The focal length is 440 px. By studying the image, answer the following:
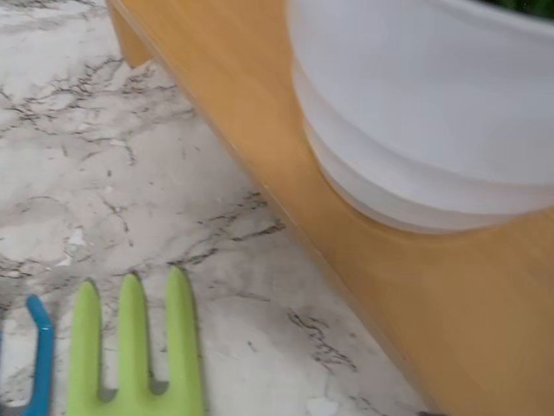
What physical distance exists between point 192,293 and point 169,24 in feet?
0.463

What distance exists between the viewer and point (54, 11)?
1.089 feet

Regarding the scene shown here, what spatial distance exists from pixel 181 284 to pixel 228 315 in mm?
31

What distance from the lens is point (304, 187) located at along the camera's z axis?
0.198 metres

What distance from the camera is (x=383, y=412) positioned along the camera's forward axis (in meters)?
0.237

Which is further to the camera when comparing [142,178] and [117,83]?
[117,83]

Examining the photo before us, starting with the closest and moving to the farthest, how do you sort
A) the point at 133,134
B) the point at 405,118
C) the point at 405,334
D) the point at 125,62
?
the point at 405,118 → the point at 405,334 → the point at 133,134 → the point at 125,62

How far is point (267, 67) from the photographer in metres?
0.223

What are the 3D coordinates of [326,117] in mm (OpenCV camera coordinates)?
(14, -26, 141)

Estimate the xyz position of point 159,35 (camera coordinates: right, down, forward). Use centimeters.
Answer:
(-6.4, -8.7, 22.9)

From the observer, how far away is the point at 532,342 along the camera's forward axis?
0.179 metres

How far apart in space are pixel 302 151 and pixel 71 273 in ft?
0.500

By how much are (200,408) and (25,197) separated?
0.166 m

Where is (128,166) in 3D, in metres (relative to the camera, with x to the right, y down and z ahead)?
(-0.099, -0.026, 0.280)

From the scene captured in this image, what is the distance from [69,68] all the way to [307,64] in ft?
0.819

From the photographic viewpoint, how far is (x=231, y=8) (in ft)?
0.784

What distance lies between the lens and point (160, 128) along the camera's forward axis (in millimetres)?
293

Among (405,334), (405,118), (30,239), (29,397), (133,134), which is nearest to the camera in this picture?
(405,118)

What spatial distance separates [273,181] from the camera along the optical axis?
0.198 metres

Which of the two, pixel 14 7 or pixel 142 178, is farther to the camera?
pixel 14 7

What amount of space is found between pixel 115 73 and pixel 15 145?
8.7 cm

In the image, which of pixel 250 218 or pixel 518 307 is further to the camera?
pixel 250 218

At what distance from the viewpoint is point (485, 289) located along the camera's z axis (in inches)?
7.31
